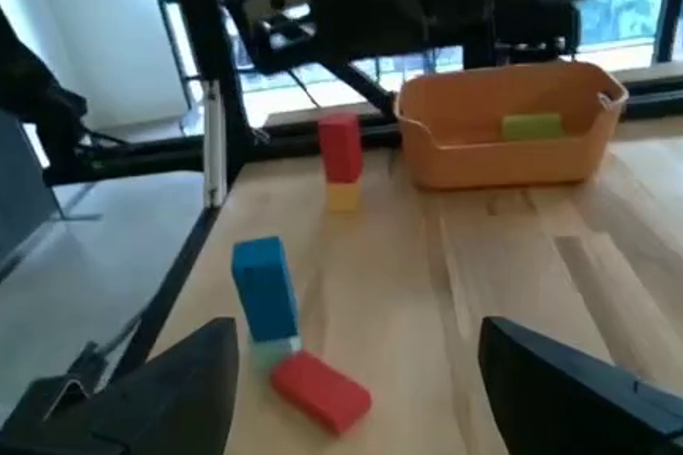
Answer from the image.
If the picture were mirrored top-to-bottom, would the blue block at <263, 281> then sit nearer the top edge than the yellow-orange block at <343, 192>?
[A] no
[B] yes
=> B
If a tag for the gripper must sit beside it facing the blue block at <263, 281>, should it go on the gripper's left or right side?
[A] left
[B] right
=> A
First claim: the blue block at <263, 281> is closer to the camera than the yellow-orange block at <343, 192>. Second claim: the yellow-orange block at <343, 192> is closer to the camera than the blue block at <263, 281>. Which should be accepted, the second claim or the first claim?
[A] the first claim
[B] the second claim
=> A
